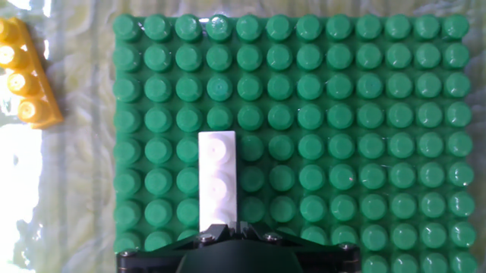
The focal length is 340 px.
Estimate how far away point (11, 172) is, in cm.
39.9
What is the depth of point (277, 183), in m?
0.352
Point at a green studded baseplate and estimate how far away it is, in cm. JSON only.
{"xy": [336, 90], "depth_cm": 35.8}
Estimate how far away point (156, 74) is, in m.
0.358
